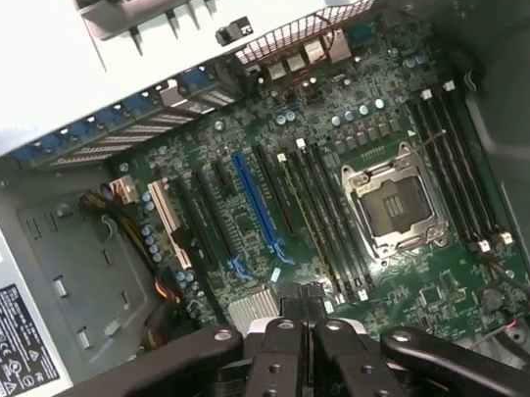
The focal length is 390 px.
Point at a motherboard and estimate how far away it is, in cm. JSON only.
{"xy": [343, 180], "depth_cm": 35.5}
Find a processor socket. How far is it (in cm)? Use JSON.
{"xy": [391, 196], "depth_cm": 35.3}
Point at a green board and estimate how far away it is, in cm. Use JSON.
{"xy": [428, 286], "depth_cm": 35.8}
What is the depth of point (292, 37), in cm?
29.8
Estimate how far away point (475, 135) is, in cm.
34.5
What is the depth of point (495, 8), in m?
0.242
